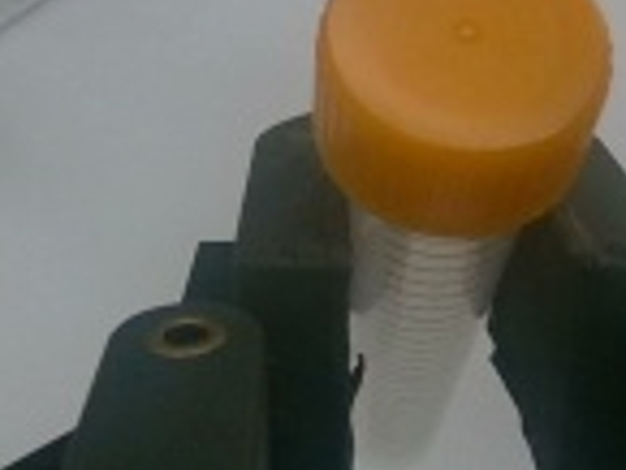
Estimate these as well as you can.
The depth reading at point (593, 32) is 6.9 centimeters.
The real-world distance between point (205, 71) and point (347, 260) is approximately 27.5 centimeters.
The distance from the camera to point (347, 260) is 7.8 centimeters.
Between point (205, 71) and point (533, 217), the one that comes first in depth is point (533, 217).
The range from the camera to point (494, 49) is 6.8 centimeters.
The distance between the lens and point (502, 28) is 6.9 centimeters.
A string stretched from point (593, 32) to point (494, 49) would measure 0.8 centimeters.
